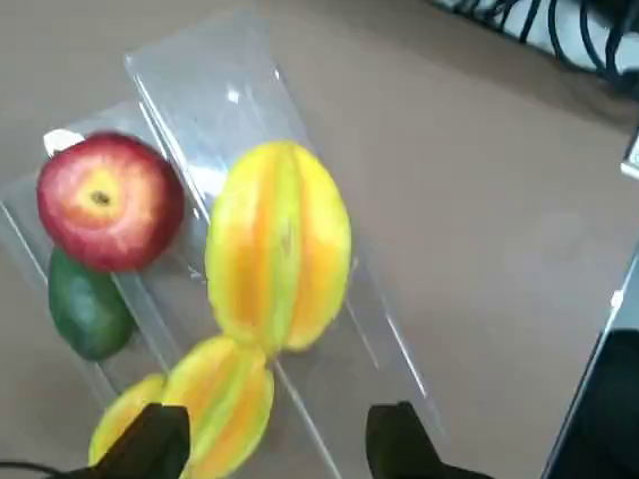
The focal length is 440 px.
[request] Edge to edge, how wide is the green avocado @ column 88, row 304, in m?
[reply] About 0.050 m.
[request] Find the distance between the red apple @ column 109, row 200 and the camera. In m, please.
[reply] It's 0.234 m away.
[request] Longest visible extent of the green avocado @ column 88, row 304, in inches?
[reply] My estimate is 3.5 in.
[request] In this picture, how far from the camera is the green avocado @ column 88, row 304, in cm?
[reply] It's 31.2 cm away.
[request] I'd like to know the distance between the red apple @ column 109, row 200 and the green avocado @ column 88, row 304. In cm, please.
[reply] It comes to 11.1 cm.
